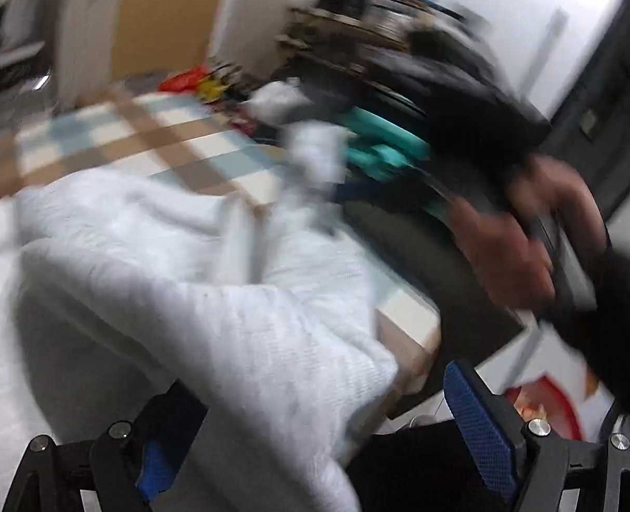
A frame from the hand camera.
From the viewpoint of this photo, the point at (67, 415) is 139 millimetres away.
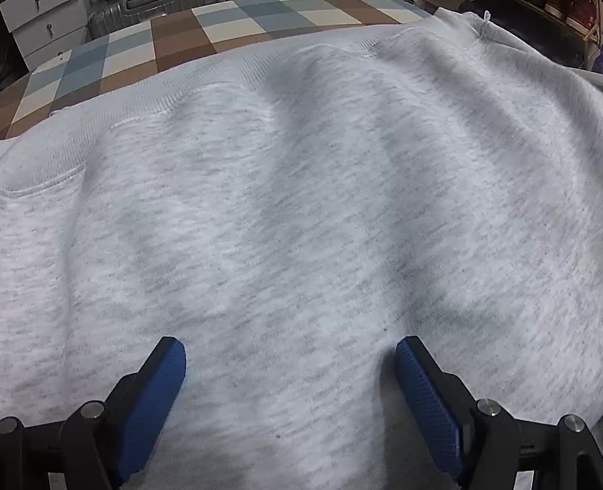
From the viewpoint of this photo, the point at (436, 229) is 120 millimetres away.
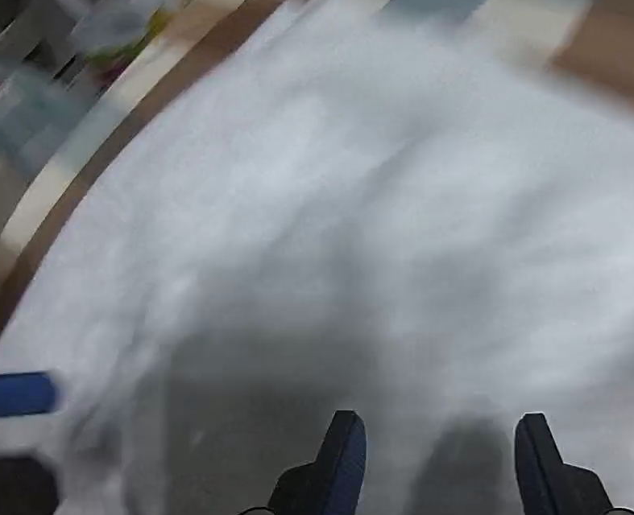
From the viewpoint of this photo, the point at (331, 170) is 200 millimetres away.
